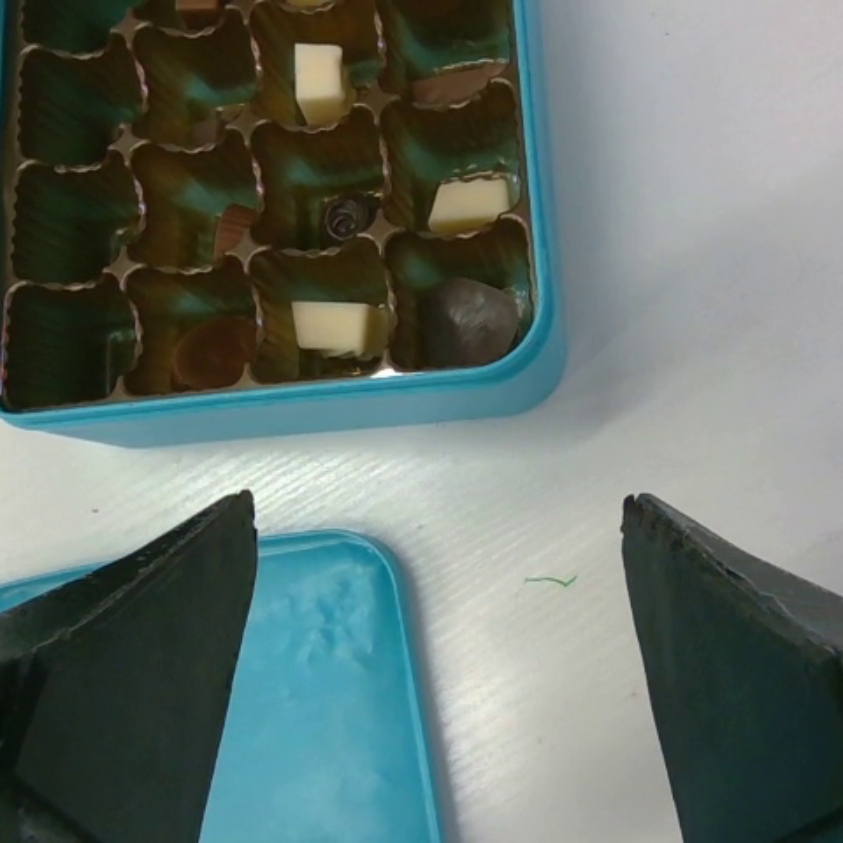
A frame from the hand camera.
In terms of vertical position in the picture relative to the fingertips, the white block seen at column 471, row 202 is further up.
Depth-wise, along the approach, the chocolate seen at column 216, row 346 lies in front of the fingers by 10 cm.
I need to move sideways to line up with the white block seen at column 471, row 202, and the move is 1 cm to the right.
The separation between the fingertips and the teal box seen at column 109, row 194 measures 19 cm.
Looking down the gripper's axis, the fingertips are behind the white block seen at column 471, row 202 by 13 cm.
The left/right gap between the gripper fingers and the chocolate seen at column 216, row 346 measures 7 cm to the left.
